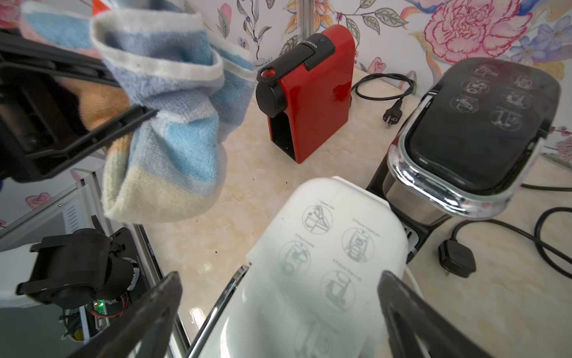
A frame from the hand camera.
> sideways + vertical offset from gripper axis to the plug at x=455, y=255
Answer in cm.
27.0 cm right, then 15.7 cm down
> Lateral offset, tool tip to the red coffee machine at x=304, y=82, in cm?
4.0 cm right
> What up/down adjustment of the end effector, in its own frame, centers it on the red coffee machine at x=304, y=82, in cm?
6.2 cm up
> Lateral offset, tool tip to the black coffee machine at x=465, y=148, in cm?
16.2 cm right
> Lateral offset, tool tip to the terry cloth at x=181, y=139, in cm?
5.3 cm left
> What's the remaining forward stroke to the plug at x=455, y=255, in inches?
approx. 6.3 in
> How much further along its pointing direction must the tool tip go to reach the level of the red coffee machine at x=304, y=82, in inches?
approx. 11.9 in
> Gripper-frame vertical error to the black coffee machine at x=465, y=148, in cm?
2.6 cm up
